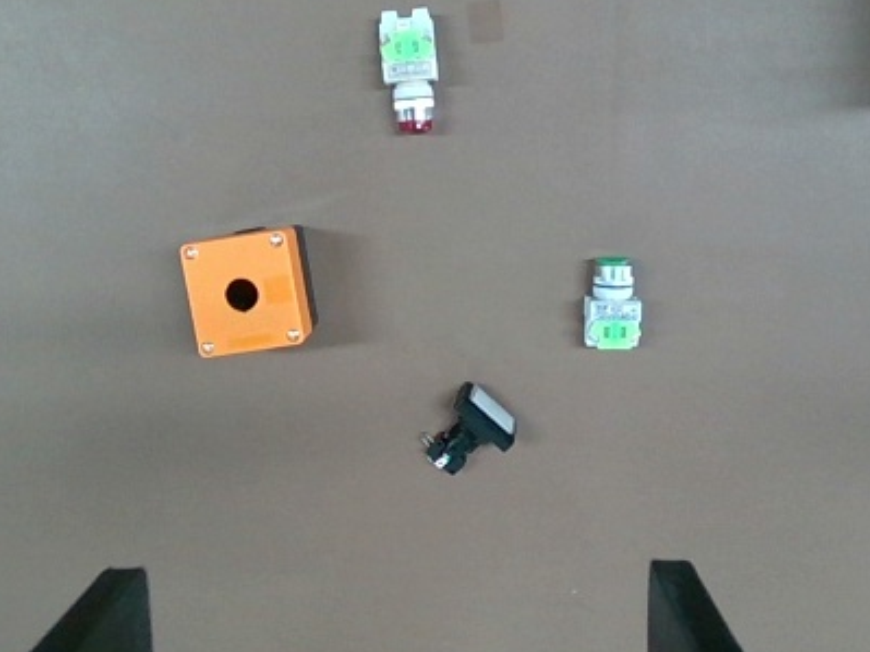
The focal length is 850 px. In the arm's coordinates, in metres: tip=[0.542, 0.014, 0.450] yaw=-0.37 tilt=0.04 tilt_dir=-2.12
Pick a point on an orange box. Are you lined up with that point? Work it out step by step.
Orange box: at (247, 288)
Going straight down, the gripper lands at: (449, 268)
Offset right in the image ≈ -0.134 m
Offset up in the image ≈ -0.004 m
Image right, in the arm's axes = (cos(yaw), sin(yaw)) = (cos(-0.37), sin(-0.37)) = (0.932, -0.362)
Image up, in the arm's axes = (-sin(yaw), cos(yaw)) = (0.362, 0.932)
Move = offset right × image right + offset up × image up = -0.134 × (0.932, -0.362) + (-0.004) × (0.362, 0.932) = (-0.126, 0.045) m
New position = tip + move = (0.542, 0.014) + (-0.126, 0.045) = (0.416, 0.059) m
Length of the move = √((-0.126)² + 0.045²) = 0.134 m
Lined up (within 0.02 m)? 0.134 ≥ 0.02, so no
